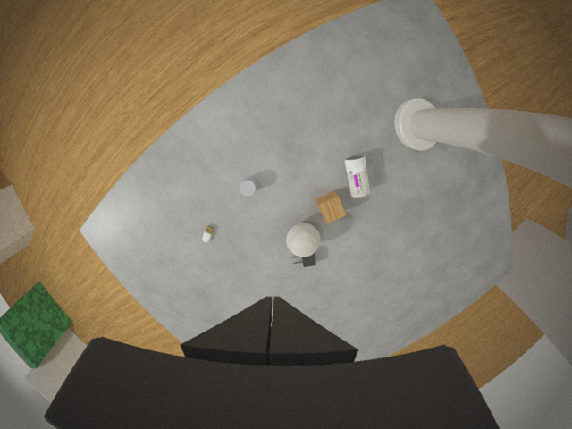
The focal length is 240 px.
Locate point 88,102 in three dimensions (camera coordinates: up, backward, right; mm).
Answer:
(628, -907, -1108)

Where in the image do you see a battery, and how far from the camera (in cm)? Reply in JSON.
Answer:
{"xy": [357, 176], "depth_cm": 35.6}

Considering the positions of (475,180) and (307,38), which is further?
(475,180)

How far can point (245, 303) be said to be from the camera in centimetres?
48.0

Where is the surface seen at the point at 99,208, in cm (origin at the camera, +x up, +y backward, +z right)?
(1.2, -40.3, -39.8)

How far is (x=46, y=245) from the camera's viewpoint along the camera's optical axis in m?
1.224

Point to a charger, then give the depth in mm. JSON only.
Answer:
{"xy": [306, 260], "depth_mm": 423}

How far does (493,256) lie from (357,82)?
0.557 m

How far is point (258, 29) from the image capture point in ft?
2.760

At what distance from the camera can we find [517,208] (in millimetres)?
1151

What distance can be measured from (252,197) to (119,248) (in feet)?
1.086

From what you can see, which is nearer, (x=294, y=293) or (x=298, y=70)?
(x=298, y=70)

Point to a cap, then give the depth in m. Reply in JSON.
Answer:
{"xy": [248, 186], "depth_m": 0.368}

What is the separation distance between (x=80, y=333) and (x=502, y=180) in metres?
3.140

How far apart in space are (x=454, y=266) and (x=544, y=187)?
5.955 ft

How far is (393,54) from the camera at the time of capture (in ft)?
1.024

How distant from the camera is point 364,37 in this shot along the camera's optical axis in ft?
0.998

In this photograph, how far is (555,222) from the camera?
1.201 metres

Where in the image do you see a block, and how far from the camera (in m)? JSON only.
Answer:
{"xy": [330, 206], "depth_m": 0.370}

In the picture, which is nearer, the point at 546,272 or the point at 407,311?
the point at 407,311

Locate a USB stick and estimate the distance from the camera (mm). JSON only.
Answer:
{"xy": [207, 234], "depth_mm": 413}

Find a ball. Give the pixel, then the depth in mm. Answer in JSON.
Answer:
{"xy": [303, 239], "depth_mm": 368}

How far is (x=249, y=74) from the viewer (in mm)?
329
